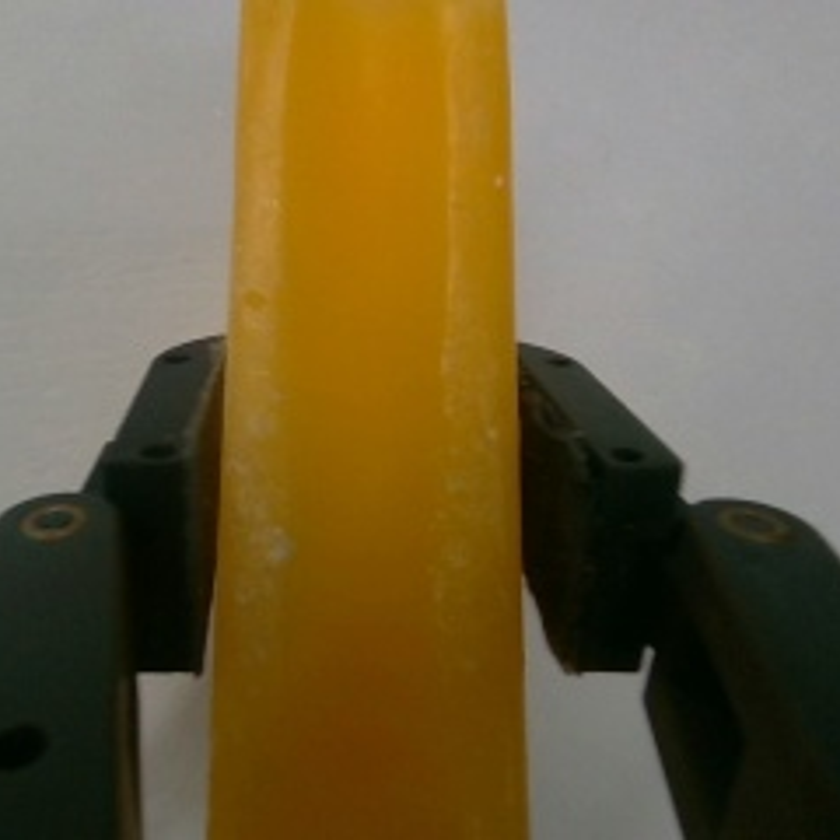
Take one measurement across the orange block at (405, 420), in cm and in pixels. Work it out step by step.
True size: about 3.3 cm
Endpoints: (225, 420), (516, 420)
Size in the image = 516 - 225 = 291 px
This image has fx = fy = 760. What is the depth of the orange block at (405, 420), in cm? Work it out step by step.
Distance from the camera = focal length * true size / size in the image = 760 * 3.3 / 291 = 8.6 cm
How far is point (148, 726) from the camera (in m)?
0.132
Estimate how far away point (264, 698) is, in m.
0.076
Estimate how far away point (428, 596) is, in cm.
7.8
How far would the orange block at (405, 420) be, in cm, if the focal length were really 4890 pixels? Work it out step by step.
Distance from the camera = focal length * true size / size in the image = 4890 * 3.3 / 291 = 55.5 cm
